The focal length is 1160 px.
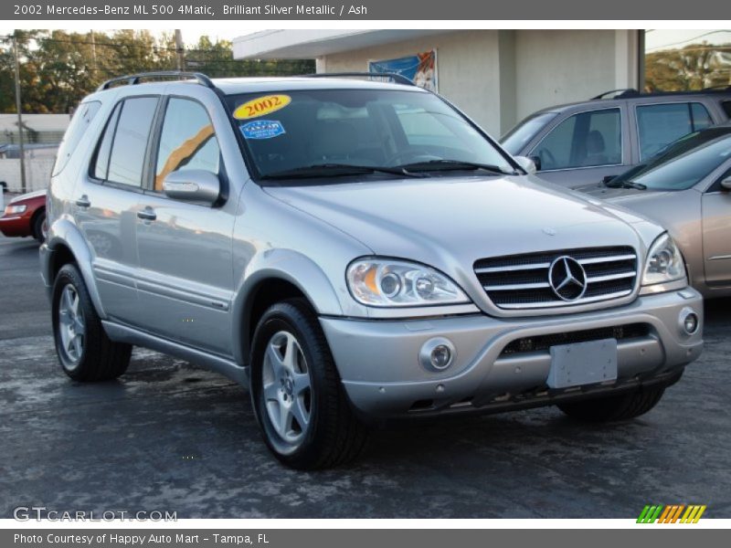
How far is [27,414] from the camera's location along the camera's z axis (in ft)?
21.5

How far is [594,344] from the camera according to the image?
4.92m

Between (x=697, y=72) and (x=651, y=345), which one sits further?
(x=697, y=72)

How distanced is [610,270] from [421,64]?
18.1 meters

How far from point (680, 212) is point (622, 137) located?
9.54 feet

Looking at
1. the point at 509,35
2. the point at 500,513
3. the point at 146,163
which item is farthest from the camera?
the point at 509,35

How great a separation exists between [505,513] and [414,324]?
0.82m

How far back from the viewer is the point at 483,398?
4.80 meters

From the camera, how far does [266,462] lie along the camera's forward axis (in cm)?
539

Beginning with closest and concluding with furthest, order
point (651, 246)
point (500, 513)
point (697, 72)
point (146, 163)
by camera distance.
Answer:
1. point (500, 513)
2. point (651, 246)
3. point (146, 163)
4. point (697, 72)

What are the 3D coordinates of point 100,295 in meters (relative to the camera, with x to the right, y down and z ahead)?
(-1.61, 0.13, 7.04)

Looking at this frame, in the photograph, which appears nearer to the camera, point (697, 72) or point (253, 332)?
point (253, 332)

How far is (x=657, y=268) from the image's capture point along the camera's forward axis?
5.34 m

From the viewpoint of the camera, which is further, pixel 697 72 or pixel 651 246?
pixel 697 72

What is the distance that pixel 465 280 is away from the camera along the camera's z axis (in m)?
4.77

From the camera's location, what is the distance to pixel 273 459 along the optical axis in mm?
5422

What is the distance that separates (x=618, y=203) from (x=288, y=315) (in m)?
4.32

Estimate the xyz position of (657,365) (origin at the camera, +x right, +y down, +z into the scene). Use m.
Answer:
(1.30, 0.41, 5.15)

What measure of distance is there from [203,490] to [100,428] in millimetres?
1396

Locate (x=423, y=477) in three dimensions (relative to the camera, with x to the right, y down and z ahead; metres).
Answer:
(0.25, 0.89, 5.07)

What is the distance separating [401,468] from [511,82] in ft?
51.2

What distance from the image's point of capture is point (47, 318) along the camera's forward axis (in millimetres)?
10352

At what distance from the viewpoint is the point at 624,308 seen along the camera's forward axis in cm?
507
